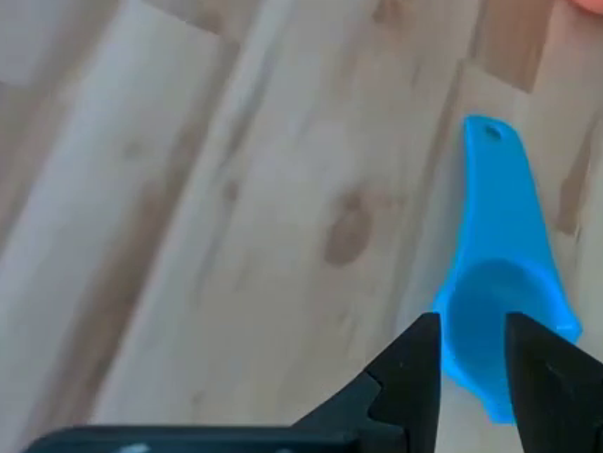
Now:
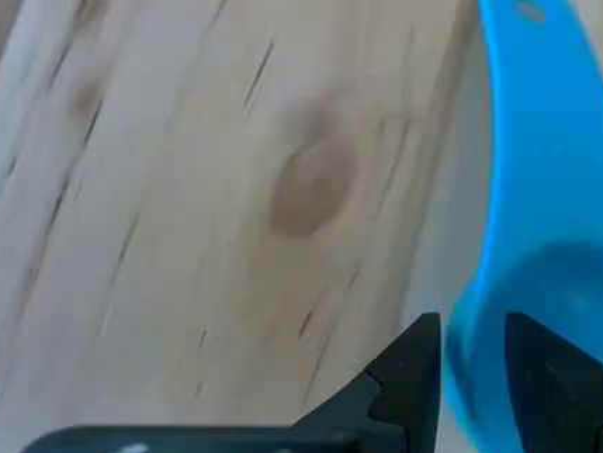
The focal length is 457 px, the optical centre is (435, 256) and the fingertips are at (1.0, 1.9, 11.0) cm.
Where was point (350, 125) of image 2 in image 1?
[371, 202]
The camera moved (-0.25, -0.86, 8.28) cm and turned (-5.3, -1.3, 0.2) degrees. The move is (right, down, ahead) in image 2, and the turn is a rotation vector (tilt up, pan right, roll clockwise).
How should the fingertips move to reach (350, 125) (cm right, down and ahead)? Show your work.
In image 1: (371, 202)
Lens distortion: small
Corrected for the turn = (371, 202) rotated by (5.3, 1.3, -0.2) degrees = (380, 159)
Parallax in y = 159 − 125 = 34 px
Pixels from centre = 159 − 256 = -97 px
Depth = (focal length × move down − pixels from centre × move ahead) / parallax = (457 × (-0.86) − (-97) × 8.28) / 34 = (-393.02 − (-803.16)) / 34 = 410.14 / 34 = 12.1 cm
Right of the camera = (x − centre x) × depth / focal length = (350 − 435) × 12.1 / 457 = -2.3 cm
Down from the camera = (y − centre y) × depth / focal length = (125 − 256) × 12.1 / 457 = -3.5 cm
Offset = (right, down, depth) − fingertips = (-2.3, -3.5, 12.1) − (1.0, 1.9, 11.0) = (-3.3, -5.4, 1.1) cm
Would the fingertips close on that exact spot? no
